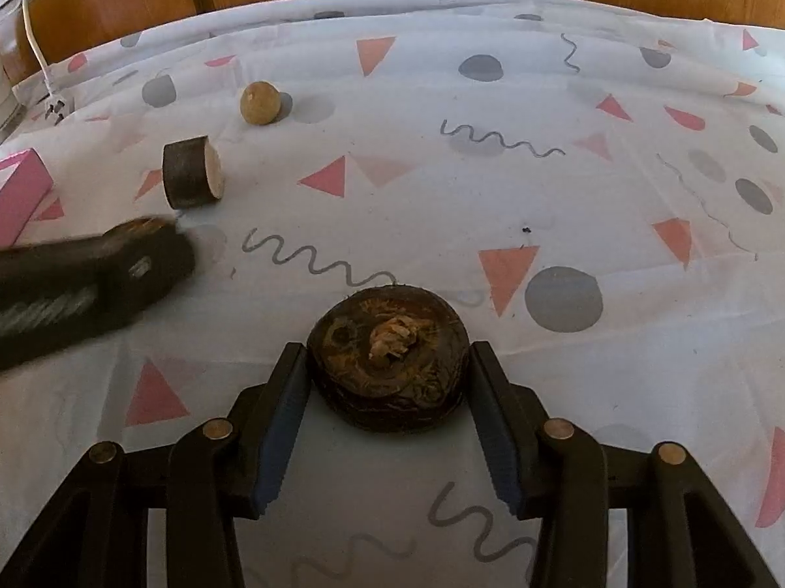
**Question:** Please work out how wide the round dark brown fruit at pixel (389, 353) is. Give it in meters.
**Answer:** Around 0.044m across.

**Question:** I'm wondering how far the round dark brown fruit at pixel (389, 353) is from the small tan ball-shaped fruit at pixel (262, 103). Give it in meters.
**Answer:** I get 0.175m.

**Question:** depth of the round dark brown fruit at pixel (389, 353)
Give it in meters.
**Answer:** Depth: 0.102m.

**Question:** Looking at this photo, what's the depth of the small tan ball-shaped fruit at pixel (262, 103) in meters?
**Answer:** Approximately 0.217m.

